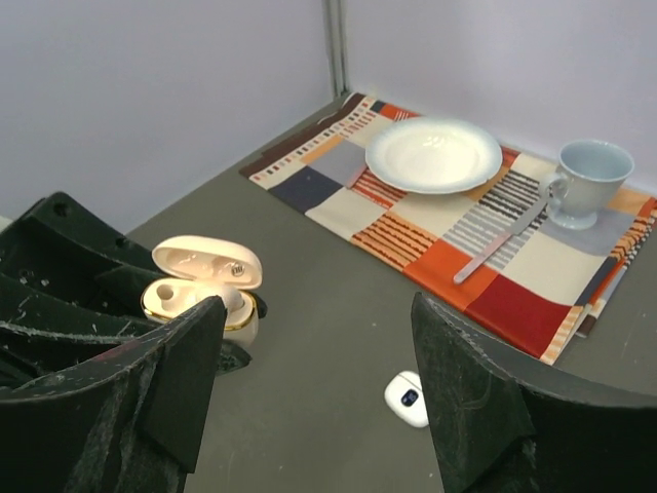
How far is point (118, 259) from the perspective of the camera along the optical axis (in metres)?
0.201

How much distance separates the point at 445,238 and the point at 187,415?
496 mm

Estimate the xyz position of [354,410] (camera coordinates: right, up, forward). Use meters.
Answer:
(0.027, -0.167, 0.418)

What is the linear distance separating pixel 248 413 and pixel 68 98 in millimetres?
478

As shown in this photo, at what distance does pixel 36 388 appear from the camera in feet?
0.226

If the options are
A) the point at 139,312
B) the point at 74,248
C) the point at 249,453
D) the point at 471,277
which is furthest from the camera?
the point at 471,277

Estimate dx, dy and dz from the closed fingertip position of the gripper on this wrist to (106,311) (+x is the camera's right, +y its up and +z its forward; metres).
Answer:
(-0.116, -0.013, 0.067)

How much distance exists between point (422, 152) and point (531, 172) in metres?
0.173

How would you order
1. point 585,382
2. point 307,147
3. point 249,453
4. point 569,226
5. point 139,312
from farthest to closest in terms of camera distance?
point 307,147, point 569,226, point 249,453, point 139,312, point 585,382

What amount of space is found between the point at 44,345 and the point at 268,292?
0.358 meters

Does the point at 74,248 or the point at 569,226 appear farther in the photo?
the point at 569,226

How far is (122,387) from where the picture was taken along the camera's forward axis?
73mm

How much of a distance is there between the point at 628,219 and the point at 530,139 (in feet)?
0.709

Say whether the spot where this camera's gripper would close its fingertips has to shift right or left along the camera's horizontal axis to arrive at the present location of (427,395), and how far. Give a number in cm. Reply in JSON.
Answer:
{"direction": "right", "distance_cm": 3.6}

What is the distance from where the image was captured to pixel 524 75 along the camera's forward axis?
0.631 metres

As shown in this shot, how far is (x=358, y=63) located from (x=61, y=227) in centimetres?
78.2

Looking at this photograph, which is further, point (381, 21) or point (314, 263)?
point (381, 21)

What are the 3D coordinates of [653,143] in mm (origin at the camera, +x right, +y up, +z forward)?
(460, 151, 563)

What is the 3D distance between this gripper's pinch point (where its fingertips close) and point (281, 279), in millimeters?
400

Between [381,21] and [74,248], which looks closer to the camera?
[74,248]

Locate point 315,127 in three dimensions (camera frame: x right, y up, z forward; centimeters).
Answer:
(-2.5, 23.8, 78.6)

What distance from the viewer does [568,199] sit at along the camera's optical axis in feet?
1.701

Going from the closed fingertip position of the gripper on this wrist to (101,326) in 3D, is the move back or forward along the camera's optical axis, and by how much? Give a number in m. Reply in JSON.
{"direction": "forward", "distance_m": 0.026}

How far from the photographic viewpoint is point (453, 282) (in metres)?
0.505

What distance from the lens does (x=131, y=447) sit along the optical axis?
7.7 centimetres

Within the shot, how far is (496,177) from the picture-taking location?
0.634 m

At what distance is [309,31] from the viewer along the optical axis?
0.786 meters
